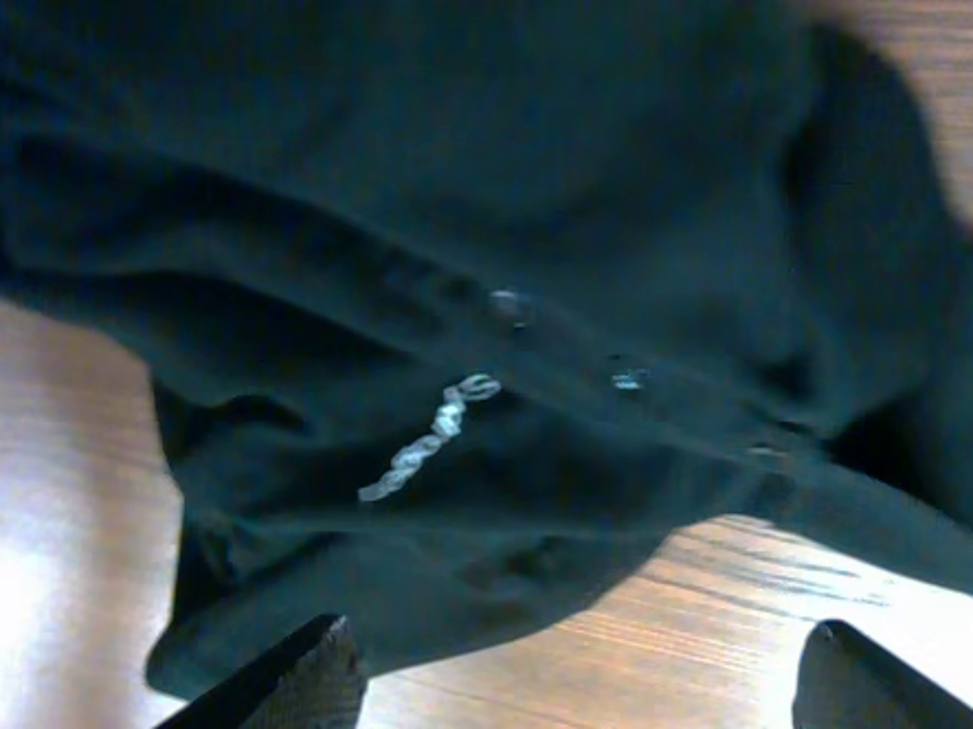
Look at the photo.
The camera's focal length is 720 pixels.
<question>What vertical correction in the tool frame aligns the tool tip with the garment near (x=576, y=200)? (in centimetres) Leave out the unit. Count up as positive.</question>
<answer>3.5</answer>
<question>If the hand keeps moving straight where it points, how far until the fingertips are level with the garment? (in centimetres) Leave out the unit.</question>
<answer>14.7</answer>
